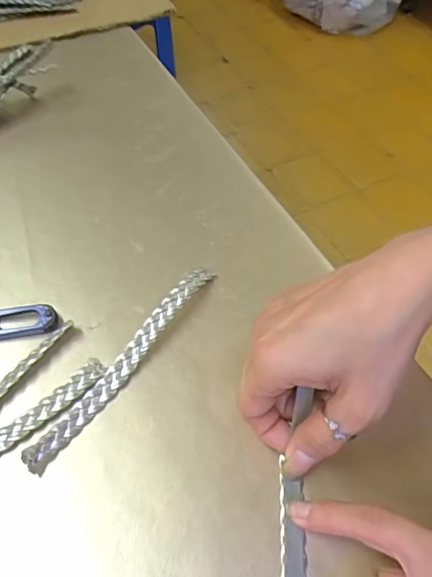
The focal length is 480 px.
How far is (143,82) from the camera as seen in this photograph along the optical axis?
45.9cm

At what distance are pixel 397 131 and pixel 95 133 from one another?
139.7 centimetres

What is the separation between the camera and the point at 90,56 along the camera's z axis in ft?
1.541

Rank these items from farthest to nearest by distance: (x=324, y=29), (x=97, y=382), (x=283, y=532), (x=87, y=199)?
1. (x=324, y=29)
2. (x=87, y=199)
3. (x=97, y=382)
4. (x=283, y=532)

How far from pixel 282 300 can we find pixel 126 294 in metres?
0.115

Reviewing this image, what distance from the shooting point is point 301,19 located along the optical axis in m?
2.039

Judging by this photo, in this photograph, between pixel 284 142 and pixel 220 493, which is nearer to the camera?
pixel 220 493

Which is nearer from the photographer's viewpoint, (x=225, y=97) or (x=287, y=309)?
(x=287, y=309)

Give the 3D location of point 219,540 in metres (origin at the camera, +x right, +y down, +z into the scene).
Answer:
(0.001, 0.129, 0.253)

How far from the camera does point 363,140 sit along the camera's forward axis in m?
1.530

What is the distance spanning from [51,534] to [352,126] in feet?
5.108

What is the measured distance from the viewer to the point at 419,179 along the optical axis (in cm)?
154.2

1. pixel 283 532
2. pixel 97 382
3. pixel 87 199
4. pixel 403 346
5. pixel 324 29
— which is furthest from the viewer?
pixel 324 29

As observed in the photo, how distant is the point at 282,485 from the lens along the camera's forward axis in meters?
0.270

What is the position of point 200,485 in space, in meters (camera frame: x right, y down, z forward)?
(-0.009, 0.107, 0.267)

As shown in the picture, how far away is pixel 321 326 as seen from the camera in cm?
23.5

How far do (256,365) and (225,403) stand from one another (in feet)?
0.198

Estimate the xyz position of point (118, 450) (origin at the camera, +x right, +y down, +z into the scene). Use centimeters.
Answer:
(-5.6, 9.2, 27.3)

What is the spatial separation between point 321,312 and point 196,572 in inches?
5.61

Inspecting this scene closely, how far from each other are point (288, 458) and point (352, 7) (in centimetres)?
204.6

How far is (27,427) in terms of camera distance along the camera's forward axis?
0.271m

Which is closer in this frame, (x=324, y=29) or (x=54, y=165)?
(x=54, y=165)

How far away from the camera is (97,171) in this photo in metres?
0.394
